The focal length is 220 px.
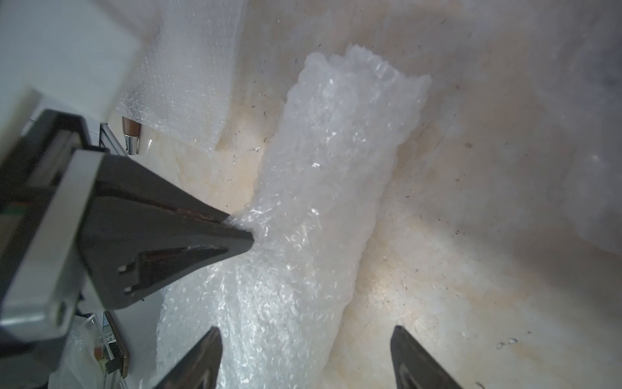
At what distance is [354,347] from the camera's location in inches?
7.58

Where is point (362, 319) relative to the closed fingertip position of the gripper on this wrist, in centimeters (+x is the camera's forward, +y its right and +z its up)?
(9.1, 4.7, -4.2)

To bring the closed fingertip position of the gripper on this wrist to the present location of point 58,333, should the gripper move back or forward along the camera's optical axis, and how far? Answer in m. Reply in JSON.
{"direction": "back", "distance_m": 0.024}

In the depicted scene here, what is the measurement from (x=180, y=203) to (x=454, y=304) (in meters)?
0.180

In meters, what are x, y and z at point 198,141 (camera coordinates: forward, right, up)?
(0.303, -0.152, 0.079)

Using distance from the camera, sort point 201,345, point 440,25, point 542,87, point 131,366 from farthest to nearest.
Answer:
point 131,366 > point 440,25 > point 542,87 > point 201,345

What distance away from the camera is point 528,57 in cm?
11.8

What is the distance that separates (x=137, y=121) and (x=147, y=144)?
0.129 ft

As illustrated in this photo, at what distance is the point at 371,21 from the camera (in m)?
0.161

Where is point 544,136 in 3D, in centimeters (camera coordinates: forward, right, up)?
(11.7, 12.8, 3.3)

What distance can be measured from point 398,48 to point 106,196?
189 mm

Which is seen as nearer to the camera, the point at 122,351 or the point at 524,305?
the point at 524,305

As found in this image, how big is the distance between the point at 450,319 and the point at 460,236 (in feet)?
0.178

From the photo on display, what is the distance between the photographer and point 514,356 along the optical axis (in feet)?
0.431

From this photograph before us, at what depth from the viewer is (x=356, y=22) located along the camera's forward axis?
0.550ft

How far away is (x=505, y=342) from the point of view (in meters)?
0.133

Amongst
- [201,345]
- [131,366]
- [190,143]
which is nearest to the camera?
[201,345]

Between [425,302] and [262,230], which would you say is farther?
[425,302]

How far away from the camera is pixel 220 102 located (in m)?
0.269

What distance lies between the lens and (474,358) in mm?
143

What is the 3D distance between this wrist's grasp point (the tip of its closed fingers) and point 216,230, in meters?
0.066

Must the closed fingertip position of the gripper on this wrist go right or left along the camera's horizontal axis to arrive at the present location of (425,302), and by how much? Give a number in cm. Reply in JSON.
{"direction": "right", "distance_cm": 8.4}

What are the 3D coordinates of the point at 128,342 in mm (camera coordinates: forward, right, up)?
(522, -430, -313)

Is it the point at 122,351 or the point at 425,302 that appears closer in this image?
the point at 425,302

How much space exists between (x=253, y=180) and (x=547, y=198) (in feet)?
0.764

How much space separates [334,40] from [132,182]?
0.174 m

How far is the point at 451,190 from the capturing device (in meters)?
0.143
